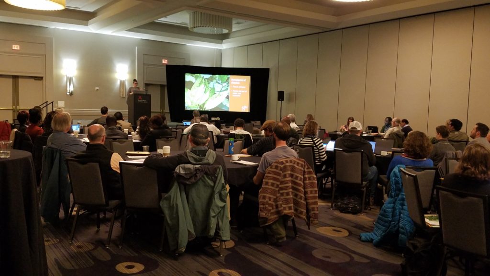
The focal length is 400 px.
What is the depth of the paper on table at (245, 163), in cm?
454.7
